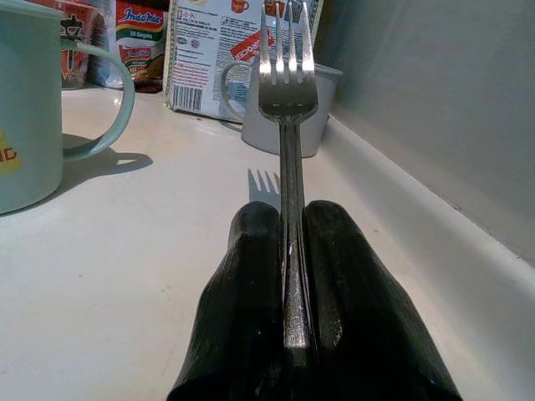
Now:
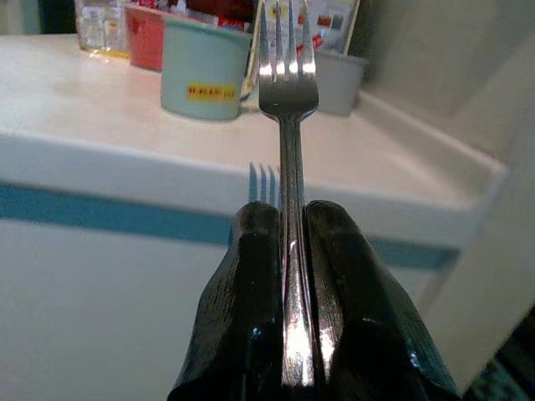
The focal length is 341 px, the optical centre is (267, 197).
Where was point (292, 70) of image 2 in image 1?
moved
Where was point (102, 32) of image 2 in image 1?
out of view
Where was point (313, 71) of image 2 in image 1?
moved
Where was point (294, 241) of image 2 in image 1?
moved
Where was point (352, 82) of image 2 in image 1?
hidden
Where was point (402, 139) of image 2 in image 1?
[400, 230]
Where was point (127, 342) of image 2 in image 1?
out of view
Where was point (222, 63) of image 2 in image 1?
out of view
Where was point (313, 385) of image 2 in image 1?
on the gripper
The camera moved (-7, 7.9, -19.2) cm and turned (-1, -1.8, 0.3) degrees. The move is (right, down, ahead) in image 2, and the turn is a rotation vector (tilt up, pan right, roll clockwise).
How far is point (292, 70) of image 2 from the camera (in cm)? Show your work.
In image 1: it moved, so can't triangulate
Depth by eye: about 13.8 cm
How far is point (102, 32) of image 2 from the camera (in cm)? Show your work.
In image 1: out of view, so can't triangulate
Depth by eye: about 56.1 cm
